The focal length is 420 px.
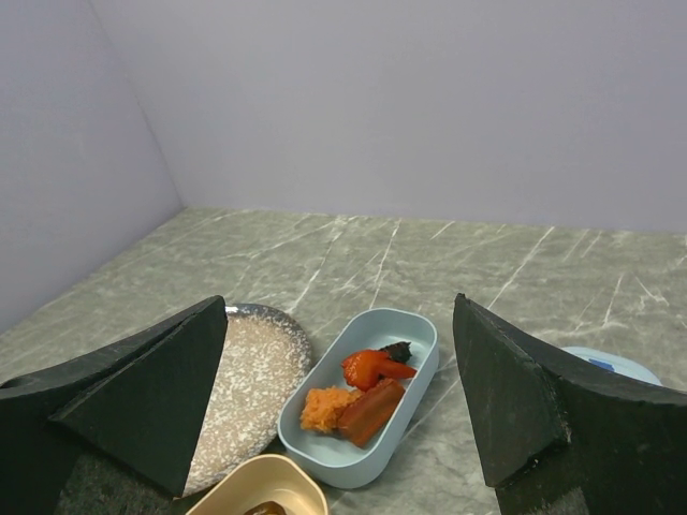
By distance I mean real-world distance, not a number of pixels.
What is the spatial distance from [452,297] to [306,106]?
404 mm

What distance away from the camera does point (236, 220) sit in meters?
0.867

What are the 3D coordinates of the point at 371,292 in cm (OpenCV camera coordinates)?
(2.8, 5.1, 57.8)

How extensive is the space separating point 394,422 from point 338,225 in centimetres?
44.5

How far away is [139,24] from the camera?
77.0cm

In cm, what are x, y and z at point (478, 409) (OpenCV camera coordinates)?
(3.6, 4.4, 11.9)

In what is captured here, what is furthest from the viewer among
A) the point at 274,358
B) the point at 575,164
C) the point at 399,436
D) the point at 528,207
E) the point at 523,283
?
the point at 528,207

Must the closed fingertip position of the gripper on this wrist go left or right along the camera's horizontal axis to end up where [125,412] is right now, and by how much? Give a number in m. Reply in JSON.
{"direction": "left", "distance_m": 0.040}

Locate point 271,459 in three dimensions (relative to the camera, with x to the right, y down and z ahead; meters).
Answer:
(-0.067, 0.171, 0.351)

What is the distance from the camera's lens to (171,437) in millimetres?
106

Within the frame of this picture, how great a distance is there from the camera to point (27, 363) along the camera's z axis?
1.980ft

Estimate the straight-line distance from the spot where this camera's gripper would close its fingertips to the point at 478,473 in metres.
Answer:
0.280

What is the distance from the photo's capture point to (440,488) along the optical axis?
345 millimetres

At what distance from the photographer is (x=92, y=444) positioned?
7.4 centimetres

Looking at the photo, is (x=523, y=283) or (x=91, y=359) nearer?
(x=91, y=359)

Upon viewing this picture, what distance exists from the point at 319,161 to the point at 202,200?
0.355 m

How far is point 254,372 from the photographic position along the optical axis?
1.589 feet

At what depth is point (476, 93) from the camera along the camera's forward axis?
0.574 meters

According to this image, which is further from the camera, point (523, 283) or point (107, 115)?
point (107, 115)

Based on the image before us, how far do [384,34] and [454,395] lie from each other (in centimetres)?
48.0

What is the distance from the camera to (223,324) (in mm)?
149

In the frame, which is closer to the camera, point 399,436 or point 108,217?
point 399,436

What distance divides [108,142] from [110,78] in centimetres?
12.5

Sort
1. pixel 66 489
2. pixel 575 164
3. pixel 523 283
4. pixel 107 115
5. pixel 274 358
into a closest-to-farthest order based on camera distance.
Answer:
pixel 66 489 < pixel 274 358 < pixel 523 283 < pixel 575 164 < pixel 107 115

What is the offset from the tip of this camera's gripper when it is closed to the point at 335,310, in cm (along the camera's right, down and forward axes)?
(-1.6, 5.5, 41.3)

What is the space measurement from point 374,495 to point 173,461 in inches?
11.54

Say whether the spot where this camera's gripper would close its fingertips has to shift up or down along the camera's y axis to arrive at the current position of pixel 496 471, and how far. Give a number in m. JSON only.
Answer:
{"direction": "down", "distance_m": 0.035}
